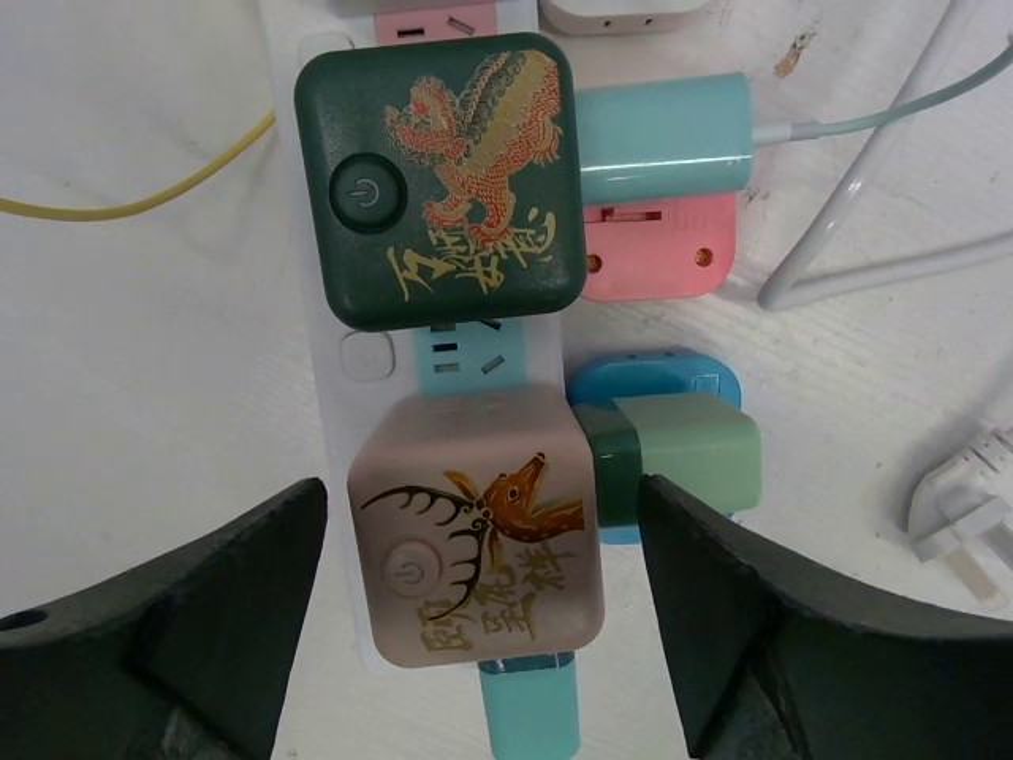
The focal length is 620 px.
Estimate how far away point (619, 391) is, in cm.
20.7
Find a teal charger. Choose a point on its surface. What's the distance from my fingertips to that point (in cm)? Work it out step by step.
Where the fingertips would meet: pixel (482, 487), depth ≈ 14.8 cm
Teal charger: pixel (656, 138), depth ≈ 14.0 cm
Forward = object depth − fingertip depth = 14.0 − 14.8 = -0.8 cm
Right of the fingertips ≈ 4.0 cm
Down from the fingertips ≈ -8.1 cm
Distance = √(forward² + right² + down²) = √((-0.8)² + 4.0² + (-8.1)²) = 9.1 cm
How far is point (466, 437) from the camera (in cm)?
14.1
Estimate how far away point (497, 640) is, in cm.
14.5
